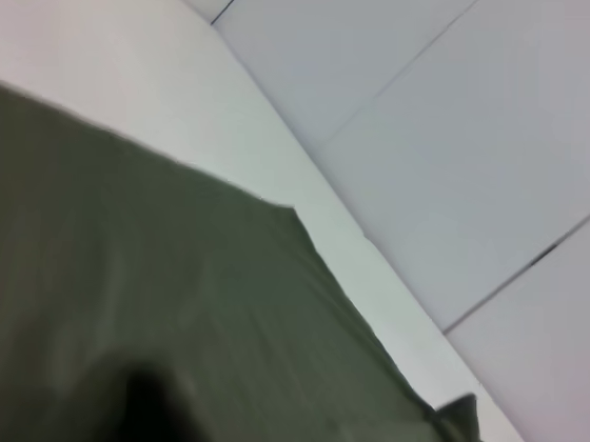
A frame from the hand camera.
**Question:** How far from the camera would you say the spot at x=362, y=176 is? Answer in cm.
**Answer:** about 107.6 cm

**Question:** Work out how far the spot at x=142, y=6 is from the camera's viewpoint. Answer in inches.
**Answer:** about 36.4 in

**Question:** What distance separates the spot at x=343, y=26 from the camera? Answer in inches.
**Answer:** about 45.5 in

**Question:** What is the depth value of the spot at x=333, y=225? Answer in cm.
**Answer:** about 89.6 cm

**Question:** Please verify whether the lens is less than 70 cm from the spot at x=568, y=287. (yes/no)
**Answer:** no

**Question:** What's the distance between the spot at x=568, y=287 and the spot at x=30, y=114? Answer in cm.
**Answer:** about 73.7 cm

